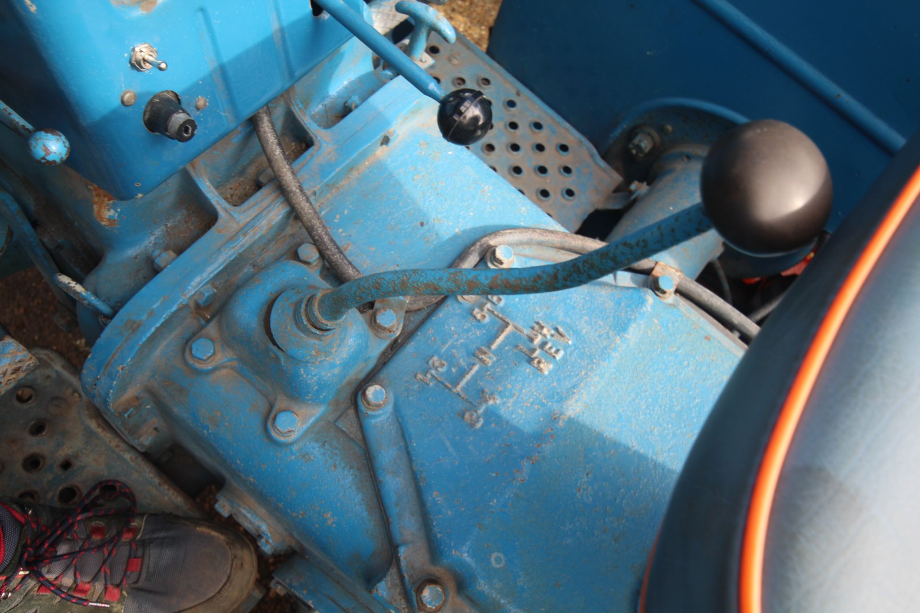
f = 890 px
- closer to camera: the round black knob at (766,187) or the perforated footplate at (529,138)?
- The round black knob
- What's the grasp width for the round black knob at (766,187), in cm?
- About 5.4 cm
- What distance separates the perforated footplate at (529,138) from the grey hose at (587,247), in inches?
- About 9.6 in
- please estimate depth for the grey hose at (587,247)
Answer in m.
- About 0.677 m
